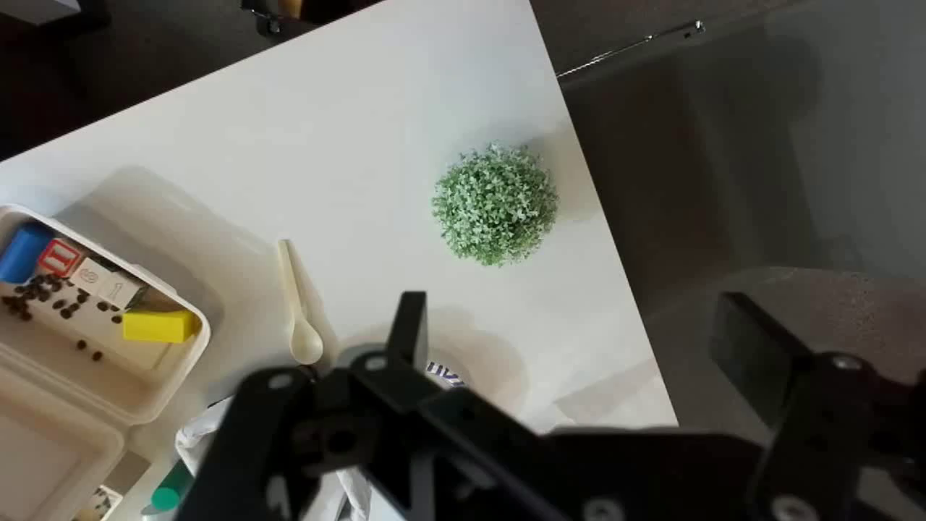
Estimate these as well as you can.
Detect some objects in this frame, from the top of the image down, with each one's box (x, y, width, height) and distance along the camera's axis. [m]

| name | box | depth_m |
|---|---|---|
| green potted plant | [432, 143, 126, 123] | 0.490 |
| white takeout container | [0, 204, 211, 317] | 0.570 |
| blue block | [0, 222, 54, 62] | 0.546 |
| white plastic spoon | [278, 240, 45, 124] | 0.616 |
| white block | [69, 258, 45, 37] | 0.554 |
| white block | [95, 273, 48, 37] | 0.560 |
| yellow block | [122, 310, 75, 33] | 0.573 |

